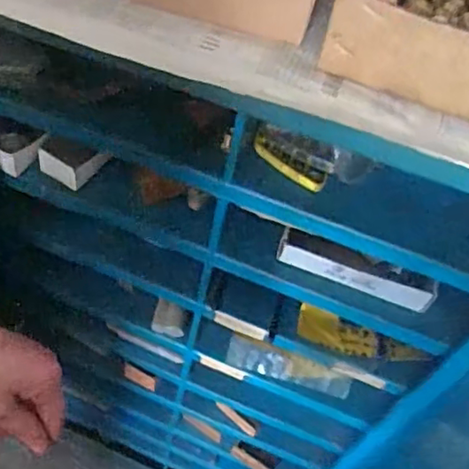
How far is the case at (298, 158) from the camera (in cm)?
48.1
